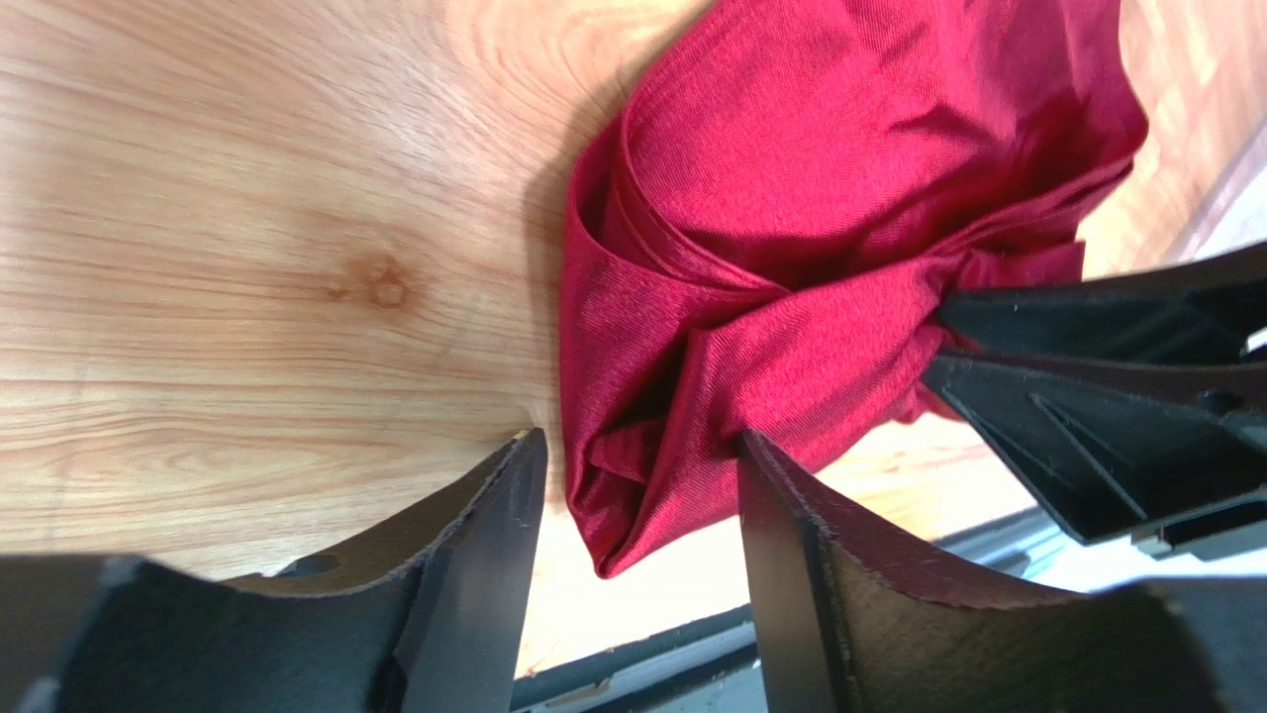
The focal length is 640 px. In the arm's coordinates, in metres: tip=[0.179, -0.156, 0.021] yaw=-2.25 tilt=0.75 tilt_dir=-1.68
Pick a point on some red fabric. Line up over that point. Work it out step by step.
Red fabric: at (859, 154)
Spot straight below the gripper: (639, 444)
Error right in the image ≈ 0.088 m
Error up in the image ≈ 0.054 m
Image right, in the arm's axes = (cos(yaw), sin(yaw)) = (cos(-2.25), sin(-2.25)) = (-0.628, -0.778)
Image up, in the arm's axes = (-sin(yaw), cos(yaw)) = (0.778, -0.628)
Move = error right × image right + error up × image up = 0.088 × (-0.628, -0.778) + 0.054 × (0.778, -0.628) = (-0.013, -0.102) m
New position = tip + move = (0.179, -0.156) + (-0.013, -0.102) = (0.166, -0.258) m
Distance to move = √((-0.013)² + (-0.102)²) = 0.103 m
Already lined up (within 0.02 m)? 0.103 ≥ 0.02, so no
